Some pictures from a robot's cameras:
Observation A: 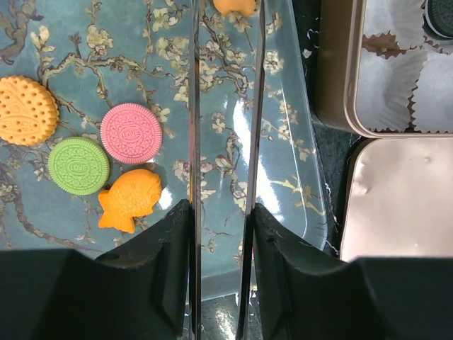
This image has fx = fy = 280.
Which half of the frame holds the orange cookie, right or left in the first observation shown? left
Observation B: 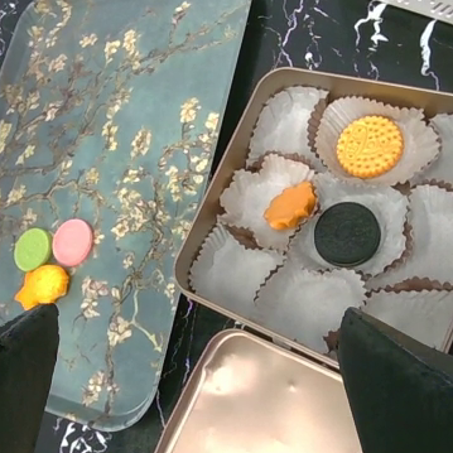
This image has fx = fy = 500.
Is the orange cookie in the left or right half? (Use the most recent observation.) right
